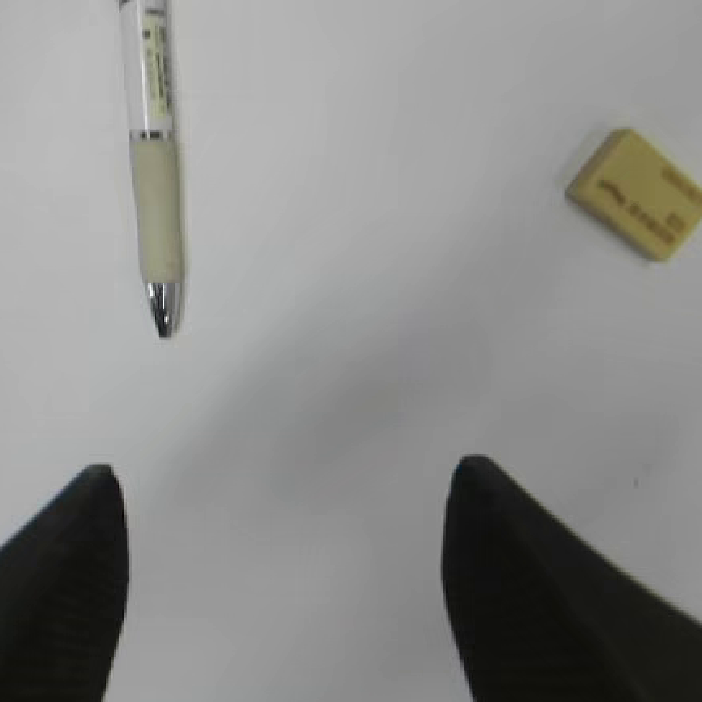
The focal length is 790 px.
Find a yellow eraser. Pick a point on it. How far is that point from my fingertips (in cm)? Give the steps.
Where the fingertips would meet: pixel (290, 521), depth ~ 12.1 cm
Yellow eraser: pixel (628, 185), depth ~ 20.9 cm
Forward = object depth - fingertip depth = 20.9 - 12.1 = 8.8 cm
Right of the fingertips ~ 8.8 cm
Down from the fingertips ~ -7.0 cm
Total distance = sqrt(forward**2 + right**2 + down**2) = sqrt(8.8**2 + 8.8**2 + (-7.0)**2) = 14.3 cm
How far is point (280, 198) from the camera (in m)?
0.215
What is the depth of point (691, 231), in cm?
21.2
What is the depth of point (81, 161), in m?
0.211
